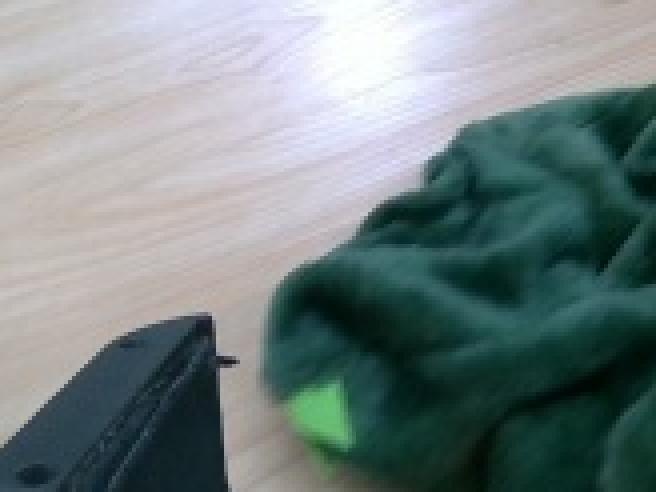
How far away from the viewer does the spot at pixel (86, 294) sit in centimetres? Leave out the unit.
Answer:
26.2
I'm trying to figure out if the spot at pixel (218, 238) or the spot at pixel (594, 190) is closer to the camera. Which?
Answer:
spot at pixel (594, 190)
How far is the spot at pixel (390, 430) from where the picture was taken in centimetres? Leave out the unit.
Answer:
20.7
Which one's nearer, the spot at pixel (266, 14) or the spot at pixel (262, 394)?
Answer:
spot at pixel (262, 394)
